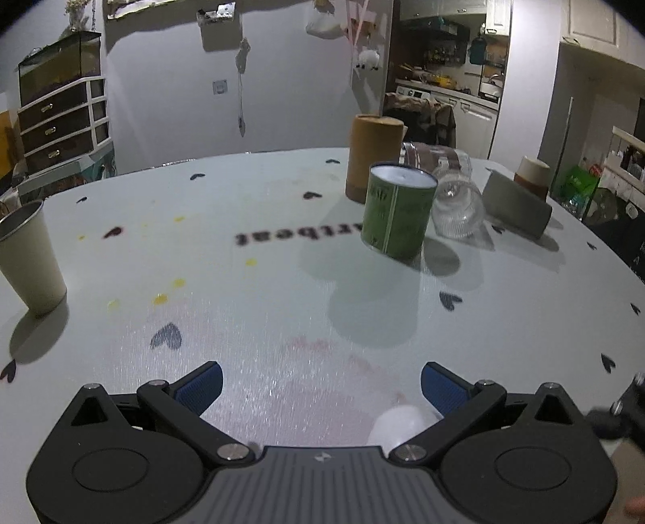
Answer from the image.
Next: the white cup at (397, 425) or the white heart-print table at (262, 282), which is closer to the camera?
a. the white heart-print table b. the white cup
b
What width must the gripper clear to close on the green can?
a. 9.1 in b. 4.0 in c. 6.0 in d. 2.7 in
d
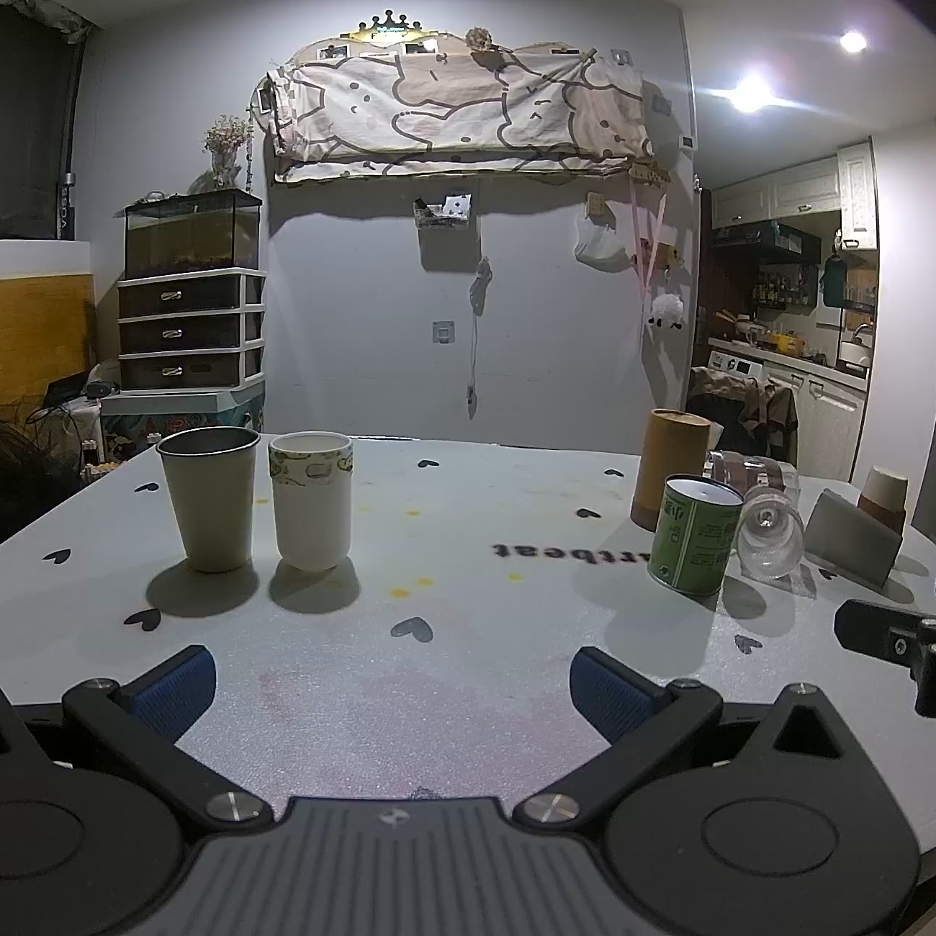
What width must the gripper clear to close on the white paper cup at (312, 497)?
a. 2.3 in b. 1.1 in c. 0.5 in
a
